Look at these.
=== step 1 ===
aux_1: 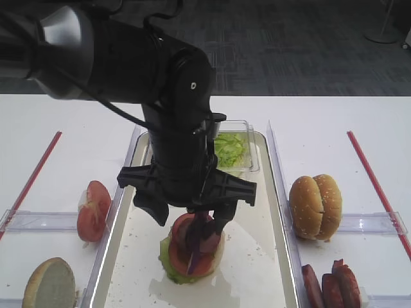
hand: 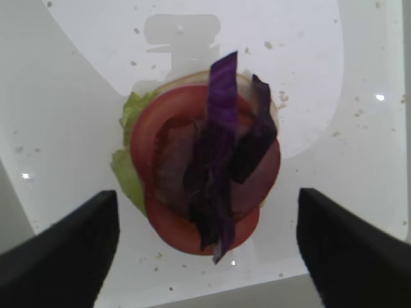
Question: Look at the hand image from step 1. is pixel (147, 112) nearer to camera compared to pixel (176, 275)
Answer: Yes

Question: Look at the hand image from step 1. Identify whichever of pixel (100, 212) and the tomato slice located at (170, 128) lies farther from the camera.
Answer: As for pixel (100, 212) and the tomato slice located at (170, 128), the farther away is the tomato slice located at (170, 128).

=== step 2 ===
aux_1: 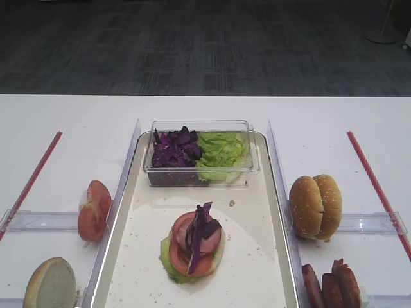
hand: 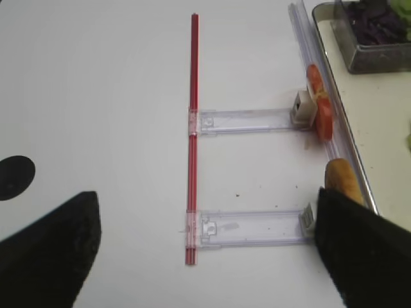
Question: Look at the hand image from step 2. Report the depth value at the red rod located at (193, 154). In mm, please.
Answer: The z-distance from the camera to the red rod located at (193, 154) is 383 mm.

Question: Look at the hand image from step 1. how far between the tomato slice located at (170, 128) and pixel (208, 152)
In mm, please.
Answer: Going straight from the tomato slice located at (170, 128) to pixel (208, 152) covers 26 mm.

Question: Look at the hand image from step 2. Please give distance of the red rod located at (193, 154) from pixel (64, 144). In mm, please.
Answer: The red rod located at (193, 154) and pixel (64, 144) are 166 mm apart.

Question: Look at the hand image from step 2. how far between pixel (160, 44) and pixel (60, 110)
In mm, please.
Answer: The estimated distance from pixel (60, 110) to pixel (160, 44) is 179 mm.

